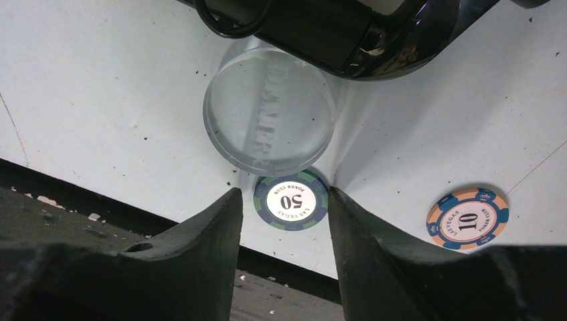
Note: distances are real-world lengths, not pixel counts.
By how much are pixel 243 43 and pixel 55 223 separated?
0.16 meters

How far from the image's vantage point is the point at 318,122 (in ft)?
0.42

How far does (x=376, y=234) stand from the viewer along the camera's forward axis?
0.283 feet

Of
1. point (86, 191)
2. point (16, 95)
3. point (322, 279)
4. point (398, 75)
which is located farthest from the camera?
point (322, 279)

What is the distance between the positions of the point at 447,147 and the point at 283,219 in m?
0.09

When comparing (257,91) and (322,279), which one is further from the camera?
(322,279)

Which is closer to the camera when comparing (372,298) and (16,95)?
(372,298)

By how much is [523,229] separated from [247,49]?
170 millimetres

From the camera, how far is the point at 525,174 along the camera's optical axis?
13.8 centimetres

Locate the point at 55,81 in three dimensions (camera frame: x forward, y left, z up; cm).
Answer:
(13.0, 10.6, 3.7)

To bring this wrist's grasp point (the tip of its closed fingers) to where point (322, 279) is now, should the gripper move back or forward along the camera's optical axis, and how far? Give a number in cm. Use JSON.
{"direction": "forward", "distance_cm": 3.7}

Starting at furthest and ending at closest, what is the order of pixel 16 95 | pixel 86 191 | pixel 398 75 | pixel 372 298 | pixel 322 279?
pixel 322 279 > pixel 86 191 > pixel 16 95 > pixel 398 75 > pixel 372 298

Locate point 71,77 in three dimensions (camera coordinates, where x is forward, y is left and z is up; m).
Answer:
(0.129, 0.097, 0.038)

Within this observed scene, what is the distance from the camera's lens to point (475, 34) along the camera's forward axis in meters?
0.11

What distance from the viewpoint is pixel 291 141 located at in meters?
0.13

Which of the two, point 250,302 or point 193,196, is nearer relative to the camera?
point 193,196

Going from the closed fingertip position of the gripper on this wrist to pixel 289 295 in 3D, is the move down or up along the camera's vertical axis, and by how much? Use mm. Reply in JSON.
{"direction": "down", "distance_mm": 72}

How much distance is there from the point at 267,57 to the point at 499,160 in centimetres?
11.9

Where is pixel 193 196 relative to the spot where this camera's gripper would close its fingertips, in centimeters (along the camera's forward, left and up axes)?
(0.8, 5.0, -0.2)

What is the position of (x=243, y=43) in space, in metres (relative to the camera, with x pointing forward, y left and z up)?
(0.116, 0.017, 0.048)

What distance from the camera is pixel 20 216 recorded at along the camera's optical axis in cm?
17.0

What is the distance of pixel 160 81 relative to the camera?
12.8 cm

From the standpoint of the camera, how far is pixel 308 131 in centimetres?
13.1

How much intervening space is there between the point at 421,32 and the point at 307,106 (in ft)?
0.17

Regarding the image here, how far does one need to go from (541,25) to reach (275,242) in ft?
0.51

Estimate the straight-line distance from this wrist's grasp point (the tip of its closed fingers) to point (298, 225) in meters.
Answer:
0.02

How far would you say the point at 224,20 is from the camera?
0.299 feet
